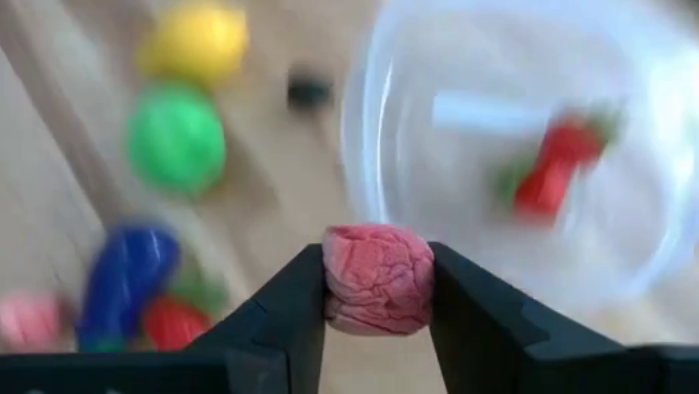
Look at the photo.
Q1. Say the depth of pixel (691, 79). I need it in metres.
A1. 0.286

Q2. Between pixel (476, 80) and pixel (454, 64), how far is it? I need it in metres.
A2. 0.018

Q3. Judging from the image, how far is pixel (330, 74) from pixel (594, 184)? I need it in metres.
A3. 0.172

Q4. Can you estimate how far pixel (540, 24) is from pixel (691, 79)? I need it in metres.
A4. 0.104

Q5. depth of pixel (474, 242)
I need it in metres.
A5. 0.244

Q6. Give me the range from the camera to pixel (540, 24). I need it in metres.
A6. 0.289

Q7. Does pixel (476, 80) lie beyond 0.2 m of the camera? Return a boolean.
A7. True

